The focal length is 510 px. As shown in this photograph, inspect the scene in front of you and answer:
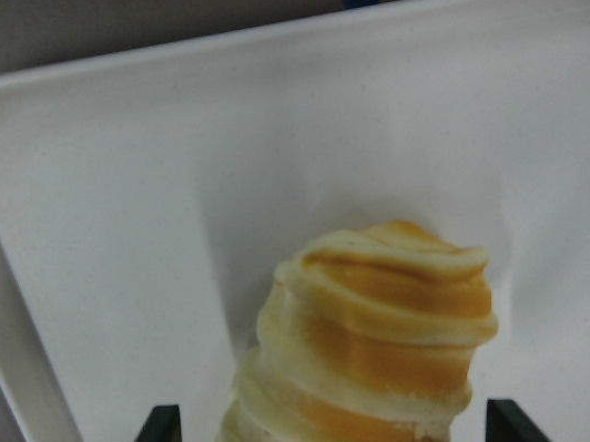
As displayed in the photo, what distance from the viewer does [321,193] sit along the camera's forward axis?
0.155 m

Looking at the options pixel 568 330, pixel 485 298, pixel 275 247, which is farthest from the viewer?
pixel 568 330

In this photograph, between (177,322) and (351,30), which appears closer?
(351,30)

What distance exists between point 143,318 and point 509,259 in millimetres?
121

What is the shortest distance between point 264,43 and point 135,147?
4.6cm

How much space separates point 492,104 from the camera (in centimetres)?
15.1

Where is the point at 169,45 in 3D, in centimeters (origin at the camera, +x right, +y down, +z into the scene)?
(-3.3, -4.6, 13.5)

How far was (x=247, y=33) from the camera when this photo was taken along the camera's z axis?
0.441 feet

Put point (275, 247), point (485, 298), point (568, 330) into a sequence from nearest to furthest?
point (485, 298)
point (275, 247)
point (568, 330)

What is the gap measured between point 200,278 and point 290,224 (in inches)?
1.31

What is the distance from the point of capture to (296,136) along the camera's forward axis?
0.149 m

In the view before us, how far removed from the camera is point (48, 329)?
16.3 centimetres

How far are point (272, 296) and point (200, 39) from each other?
0.238 ft

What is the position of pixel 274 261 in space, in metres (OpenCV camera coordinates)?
(-0.006, 0.013, 0.161)

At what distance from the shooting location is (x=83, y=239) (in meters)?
0.154

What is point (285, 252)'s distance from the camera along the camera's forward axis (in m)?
0.161

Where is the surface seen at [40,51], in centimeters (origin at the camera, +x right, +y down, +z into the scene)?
(-6.8, -4.5, 13.6)

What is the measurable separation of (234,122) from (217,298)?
2.23 inches

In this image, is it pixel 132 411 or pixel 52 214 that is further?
pixel 132 411

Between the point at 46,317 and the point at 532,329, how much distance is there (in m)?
0.164

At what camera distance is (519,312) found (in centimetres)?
17.7

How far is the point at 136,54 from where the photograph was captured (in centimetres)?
13.4

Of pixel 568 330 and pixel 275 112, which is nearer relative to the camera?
pixel 275 112
